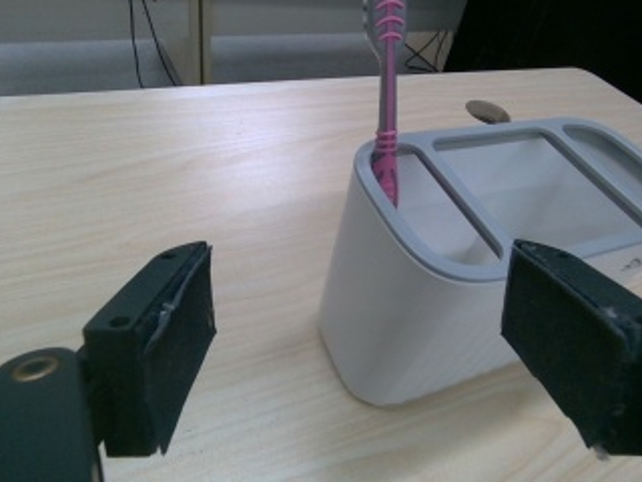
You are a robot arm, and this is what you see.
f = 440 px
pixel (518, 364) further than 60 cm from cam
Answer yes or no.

No

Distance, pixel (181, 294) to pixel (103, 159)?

About 27.1 cm

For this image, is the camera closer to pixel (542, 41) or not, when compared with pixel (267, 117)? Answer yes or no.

No

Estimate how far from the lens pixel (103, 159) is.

About 30.8 cm

